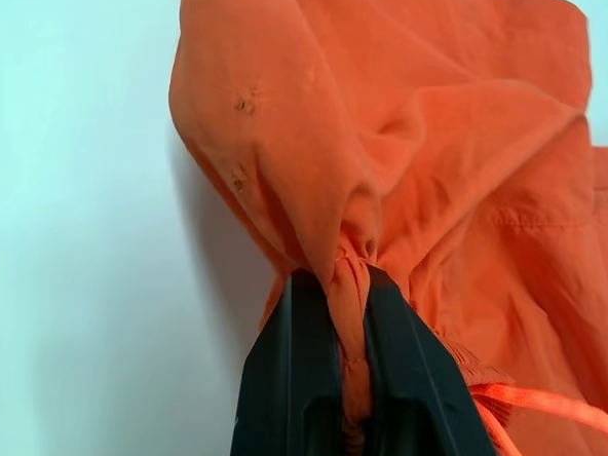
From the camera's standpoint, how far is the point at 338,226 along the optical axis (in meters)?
0.073

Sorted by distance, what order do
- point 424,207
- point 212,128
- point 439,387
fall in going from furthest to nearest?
point 424,207
point 212,128
point 439,387

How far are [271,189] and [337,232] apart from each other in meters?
0.015

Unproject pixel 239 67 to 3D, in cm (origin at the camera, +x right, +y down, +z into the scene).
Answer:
(-1.4, -3.4, 8.6)

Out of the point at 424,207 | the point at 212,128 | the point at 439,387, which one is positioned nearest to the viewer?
the point at 439,387

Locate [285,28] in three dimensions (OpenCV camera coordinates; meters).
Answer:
(-0.004, -0.044, 0.090)

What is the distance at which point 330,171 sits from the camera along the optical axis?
7.6cm

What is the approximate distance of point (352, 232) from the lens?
0.074m

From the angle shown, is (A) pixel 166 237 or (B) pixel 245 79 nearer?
(B) pixel 245 79

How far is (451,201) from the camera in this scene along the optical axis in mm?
126

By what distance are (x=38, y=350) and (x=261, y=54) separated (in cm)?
12.0

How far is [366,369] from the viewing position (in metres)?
0.066

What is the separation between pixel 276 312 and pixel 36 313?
0.107m

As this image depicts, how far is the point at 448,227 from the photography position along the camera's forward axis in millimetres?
126

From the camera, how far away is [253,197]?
3.11 inches

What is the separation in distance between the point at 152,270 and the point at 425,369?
0.116 metres

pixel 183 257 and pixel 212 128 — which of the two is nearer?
pixel 212 128

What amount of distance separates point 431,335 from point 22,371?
132mm

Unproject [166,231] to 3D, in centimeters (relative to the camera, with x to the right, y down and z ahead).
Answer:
(-5.2, 0.1, 15.3)

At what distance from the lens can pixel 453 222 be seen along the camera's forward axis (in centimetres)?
12.6

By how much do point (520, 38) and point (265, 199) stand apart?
7.52 inches

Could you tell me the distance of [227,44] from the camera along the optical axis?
87 mm

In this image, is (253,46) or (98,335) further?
(98,335)
